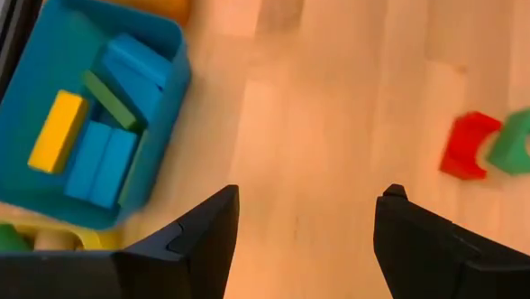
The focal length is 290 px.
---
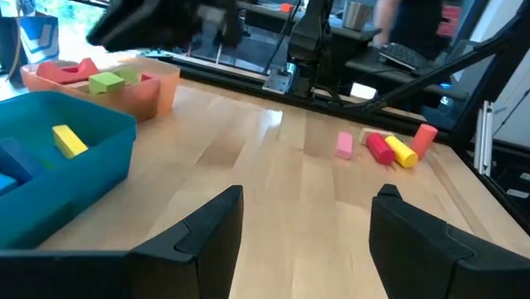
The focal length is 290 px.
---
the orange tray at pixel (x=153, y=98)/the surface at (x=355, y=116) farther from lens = the surface at (x=355, y=116)
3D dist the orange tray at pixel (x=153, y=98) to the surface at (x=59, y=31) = 299.3 centimeters
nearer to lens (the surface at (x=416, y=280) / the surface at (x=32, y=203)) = the surface at (x=416, y=280)
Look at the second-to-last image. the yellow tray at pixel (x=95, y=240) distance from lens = 23.7 centimeters
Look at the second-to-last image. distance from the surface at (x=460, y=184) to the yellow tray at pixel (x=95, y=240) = 34.7 centimeters
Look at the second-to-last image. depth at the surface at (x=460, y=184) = 29.5 centimeters
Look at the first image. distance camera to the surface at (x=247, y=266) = 28.4 centimeters
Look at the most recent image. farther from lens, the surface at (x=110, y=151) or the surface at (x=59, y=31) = the surface at (x=59, y=31)
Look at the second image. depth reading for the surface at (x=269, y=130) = 50.9 centimeters
